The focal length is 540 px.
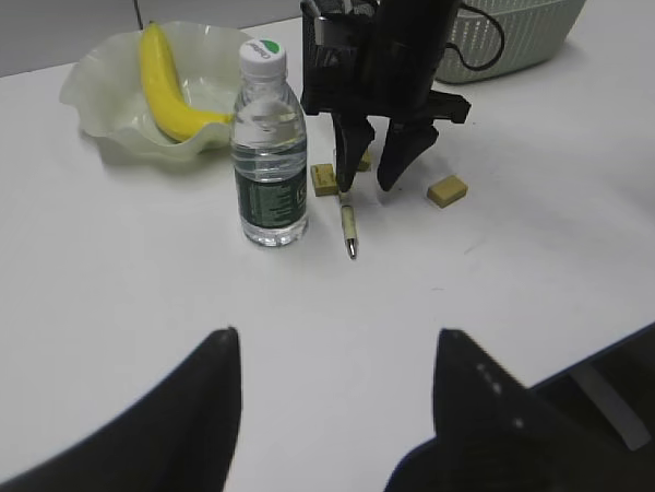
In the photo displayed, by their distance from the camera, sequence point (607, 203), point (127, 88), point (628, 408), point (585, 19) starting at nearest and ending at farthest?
point (607, 203)
point (127, 88)
point (585, 19)
point (628, 408)

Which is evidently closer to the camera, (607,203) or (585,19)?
(607,203)

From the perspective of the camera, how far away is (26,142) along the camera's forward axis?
53.5cm

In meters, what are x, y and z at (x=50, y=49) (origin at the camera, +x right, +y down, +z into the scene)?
(-0.320, -0.227, 0.615)

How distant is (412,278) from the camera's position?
17.31 inches

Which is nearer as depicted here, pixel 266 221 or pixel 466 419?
pixel 466 419

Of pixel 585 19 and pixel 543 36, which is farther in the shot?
pixel 585 19

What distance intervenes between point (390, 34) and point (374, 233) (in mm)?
173

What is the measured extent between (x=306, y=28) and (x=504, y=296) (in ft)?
1.082

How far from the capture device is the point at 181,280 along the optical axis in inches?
16.93

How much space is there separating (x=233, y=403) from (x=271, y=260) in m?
0.336

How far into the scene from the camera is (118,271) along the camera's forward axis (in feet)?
1.422

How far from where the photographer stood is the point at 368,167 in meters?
0.524

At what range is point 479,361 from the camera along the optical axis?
101 mm

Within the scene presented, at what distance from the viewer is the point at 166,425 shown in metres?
0.080

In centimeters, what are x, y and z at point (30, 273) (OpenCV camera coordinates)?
(-23.6, 2.2, 42.9)

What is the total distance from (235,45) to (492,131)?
0.972ft

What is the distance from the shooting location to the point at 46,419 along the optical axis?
35.5 centimetres

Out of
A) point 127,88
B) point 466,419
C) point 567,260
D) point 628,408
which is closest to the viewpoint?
point 466,419

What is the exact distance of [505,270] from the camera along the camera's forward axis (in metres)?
0.448

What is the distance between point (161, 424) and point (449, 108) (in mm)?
383

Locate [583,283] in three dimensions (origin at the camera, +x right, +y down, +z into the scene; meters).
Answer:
(0.208, 0.030, 0.442)

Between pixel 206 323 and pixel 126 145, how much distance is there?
0.666 feet
